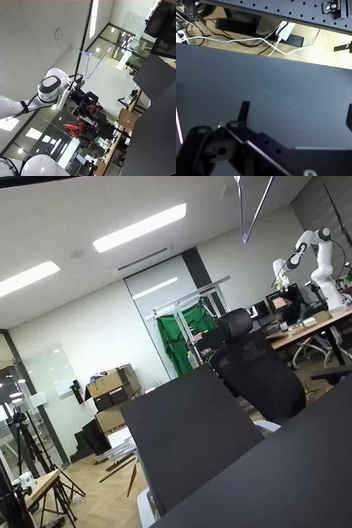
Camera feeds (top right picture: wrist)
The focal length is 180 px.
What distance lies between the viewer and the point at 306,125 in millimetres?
569

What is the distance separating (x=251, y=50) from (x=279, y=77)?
2.585ft

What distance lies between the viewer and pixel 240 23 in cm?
121.7

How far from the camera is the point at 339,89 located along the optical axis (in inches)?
22.20

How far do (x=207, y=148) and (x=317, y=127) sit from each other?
529mm

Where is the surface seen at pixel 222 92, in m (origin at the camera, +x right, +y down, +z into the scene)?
(-0.121, 0.014, 0.530)

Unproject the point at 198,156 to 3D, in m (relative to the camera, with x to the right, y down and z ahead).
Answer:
(-0.032, 0.033, 0.087)

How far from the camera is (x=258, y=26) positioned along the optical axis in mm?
1152

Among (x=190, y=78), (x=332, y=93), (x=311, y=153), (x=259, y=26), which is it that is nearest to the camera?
(x=311, y=153)

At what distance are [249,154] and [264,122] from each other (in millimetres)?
465

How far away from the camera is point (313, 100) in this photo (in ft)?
1.839

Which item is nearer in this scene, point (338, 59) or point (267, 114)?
point (267, 114)

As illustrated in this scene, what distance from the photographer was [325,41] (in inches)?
52.70

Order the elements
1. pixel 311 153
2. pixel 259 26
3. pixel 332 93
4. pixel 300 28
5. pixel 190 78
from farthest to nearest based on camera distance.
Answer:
1. pixel 300 28
2. pixel 259 26
3. pixel 332 93
4. pixel 190 78
5. pixel 311 153

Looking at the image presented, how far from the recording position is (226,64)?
52.1cm

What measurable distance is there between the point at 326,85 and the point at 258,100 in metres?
0.217

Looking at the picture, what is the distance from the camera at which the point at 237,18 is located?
116.2cm

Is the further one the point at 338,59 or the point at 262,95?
the point at 338,59

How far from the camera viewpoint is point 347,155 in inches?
3.61

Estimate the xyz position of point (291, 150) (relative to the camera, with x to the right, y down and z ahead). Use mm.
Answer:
(13, 30, 86)

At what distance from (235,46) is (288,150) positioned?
1.244m

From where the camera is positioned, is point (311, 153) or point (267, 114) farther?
point (267, 114)

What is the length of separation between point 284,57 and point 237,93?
2.789 ft
